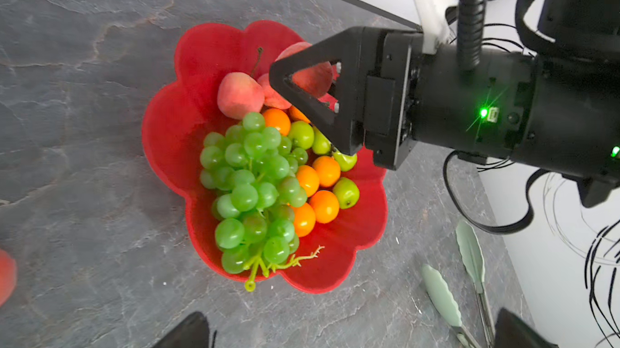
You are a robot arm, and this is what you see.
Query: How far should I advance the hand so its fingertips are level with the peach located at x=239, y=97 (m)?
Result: about 0.210 meters
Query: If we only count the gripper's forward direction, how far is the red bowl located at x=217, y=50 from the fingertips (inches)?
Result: about 9.2 inches
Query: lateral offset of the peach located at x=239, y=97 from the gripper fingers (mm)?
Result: left: 101 millimeters
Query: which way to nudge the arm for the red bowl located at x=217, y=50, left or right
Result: left
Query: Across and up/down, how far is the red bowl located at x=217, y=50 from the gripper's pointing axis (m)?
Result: left: 0.122 meters / up: 0.038 meters
